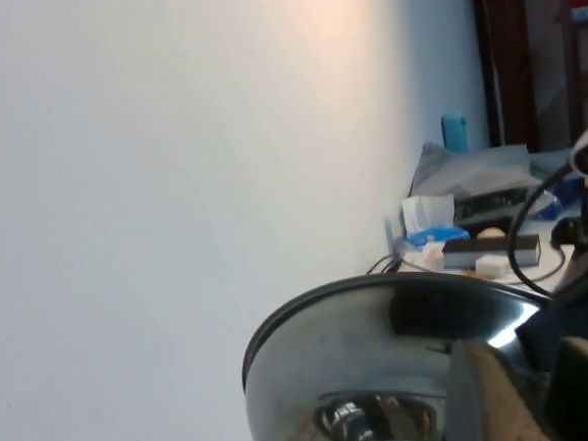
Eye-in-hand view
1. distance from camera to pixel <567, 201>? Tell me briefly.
Estimated at 276.7 centimetres.
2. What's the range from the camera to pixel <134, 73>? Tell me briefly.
Estimated at 74.8 centimetres.
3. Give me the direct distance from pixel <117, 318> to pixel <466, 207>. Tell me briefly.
Approximately 196.6 centimetres.
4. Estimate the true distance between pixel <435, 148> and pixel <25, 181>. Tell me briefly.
Around 279.8 centimetres.
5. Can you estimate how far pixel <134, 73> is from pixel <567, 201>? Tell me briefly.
Looks like 245.7 centimetres.
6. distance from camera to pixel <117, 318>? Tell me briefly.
The depth is 65.7 centimetres.
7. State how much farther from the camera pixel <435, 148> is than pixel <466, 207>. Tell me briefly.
Pixel <435, 148> sits 74.7 centimetres further back.
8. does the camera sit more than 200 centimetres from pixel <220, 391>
no
